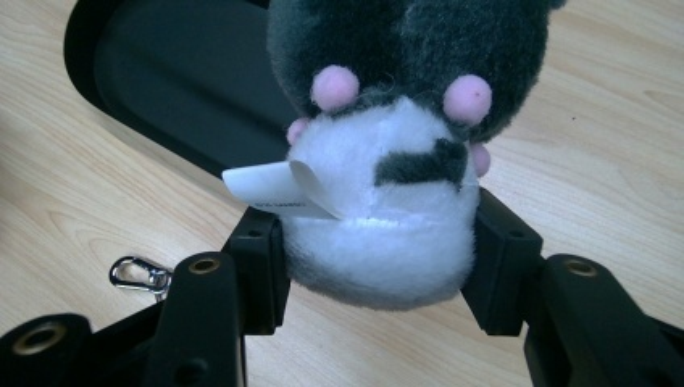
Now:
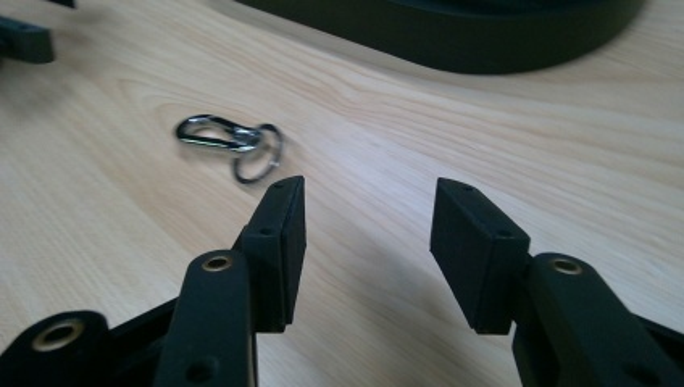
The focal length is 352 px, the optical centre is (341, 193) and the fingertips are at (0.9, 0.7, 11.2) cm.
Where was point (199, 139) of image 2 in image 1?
[127, 284]
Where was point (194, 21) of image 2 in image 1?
[94, 145]
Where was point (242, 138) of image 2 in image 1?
[161, 280]
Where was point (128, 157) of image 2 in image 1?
[80, 288]
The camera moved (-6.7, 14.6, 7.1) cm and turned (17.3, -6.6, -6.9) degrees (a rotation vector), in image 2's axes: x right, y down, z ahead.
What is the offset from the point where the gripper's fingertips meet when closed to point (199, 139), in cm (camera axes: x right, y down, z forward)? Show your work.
Match in image 1: (127, 284)
Lens distortion: small
Corrected for the turn = (127, 284) rotated by (-17.3, 6.6, 6.9) degrees = (142, 373)
Parallax in y = 373 − 139 = 234 px
Pixels from centre = 373 − 193 = 180 px
Depth = (focal length × move down − pixels from centre × move ahead) / parallax = (352 × 14.6 − 180 × 7.1) / 234 = (5139.2 − 1278) / 234 = 3861.2 / 234 = 16.5 cm
Right of the camera = (x − centre x) × depth / focal length = (199 − 341) × 16.5 / 352 = -6.7 cm
Down from the camera = (y − centre y) × depth / focal length = (139 − 193) × 16.5 / 352 = -2.5 cm
From the fingertips = (right, down, depth) − fingertips = (-6.7, -2.5, 16.5) − (0.9, 0.7, 11.2) = (-7.6, -3.2, 5.3) cm
Would closing now pinch that exact spot? no
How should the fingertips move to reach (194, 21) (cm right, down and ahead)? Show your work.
Match in image 1: (94, 145)
Lens distortion: small
Corrected for the turn = (94, 145) rotated by (-17.3, 6.6, 6.9) degrees = (152, 227)
Parallax in y = 227 − 21 = 206 px
Pixels from centre = 227 − 193 = 34 px
Depth = (focal length × move down − pixels from centre × move ahead) / parallax = (352 × 14.6 − 34 × 7.1) / 206 = (5139.2 − 241.4) / 206 = 4897.8 / 206 = 23.8 cm
Right of the camera = (x − centre x) × depth / focal length = (194 − 341) × 23.8 / 352 = -9.9 cm
Down from the camera = (y − centre y) × depth / focal length = (21 − 193) × 23.8 / 352 = -11.6 cm
From the fingertips = (right, down, depth) − fingertips = (-9.9, -11.6, 23.8) − (0.9, 0.7, 11.2) = (-10.8, -12.3, 12.6) cm
Would closing now pinch that exact spot? no
